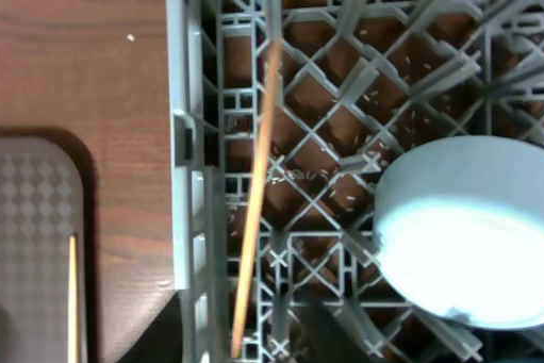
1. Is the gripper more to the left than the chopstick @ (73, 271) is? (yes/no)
no
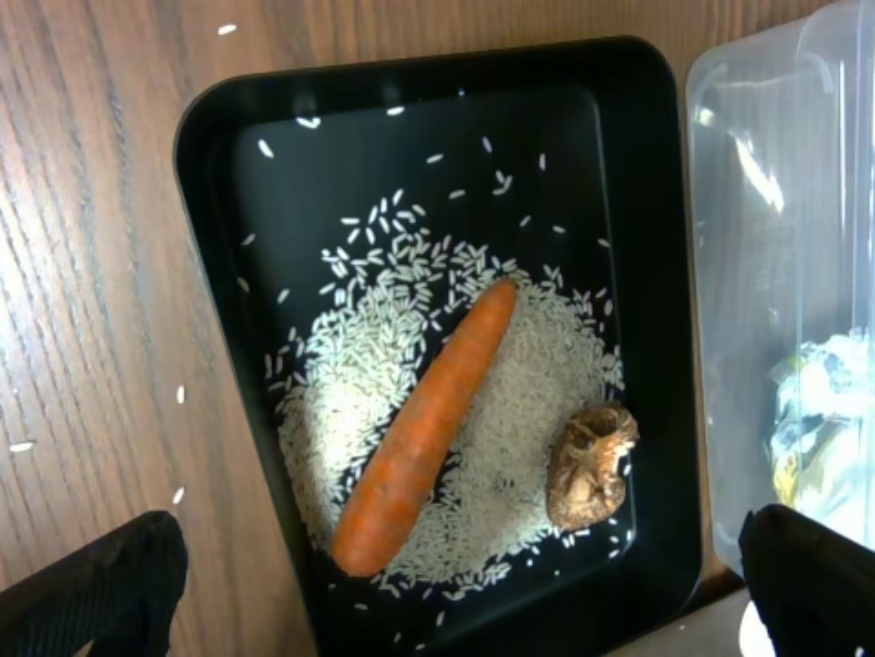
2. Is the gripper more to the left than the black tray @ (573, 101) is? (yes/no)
yes
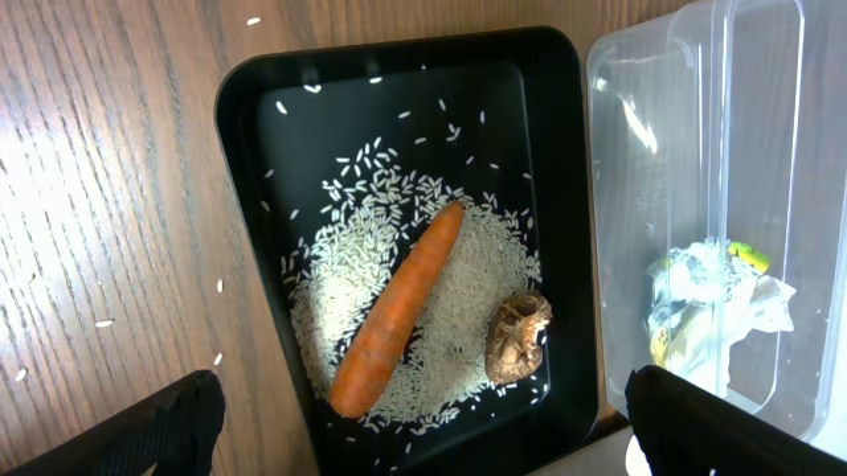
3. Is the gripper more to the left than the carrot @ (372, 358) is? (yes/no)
no
